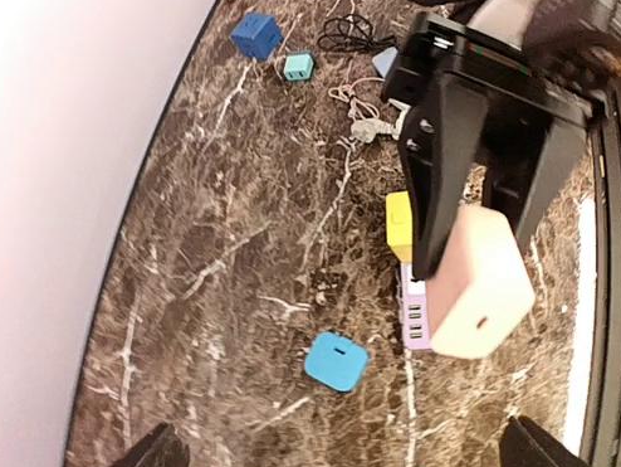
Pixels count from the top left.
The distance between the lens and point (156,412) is 55 cm.
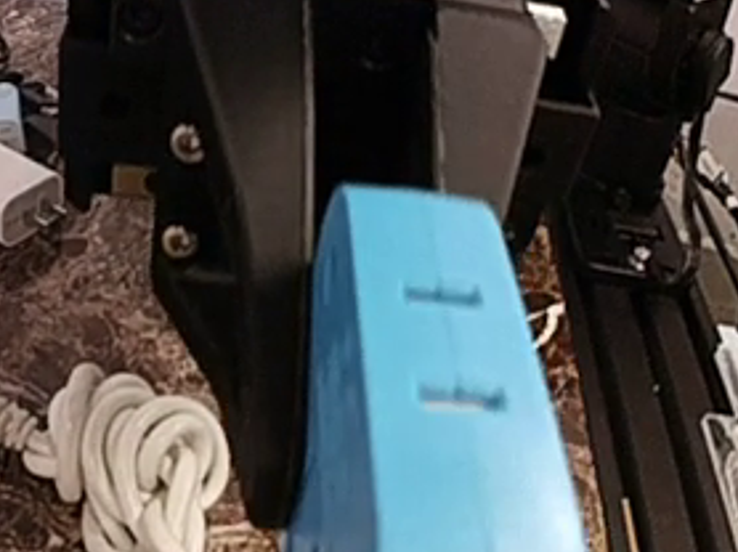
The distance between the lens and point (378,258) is 9 cm.
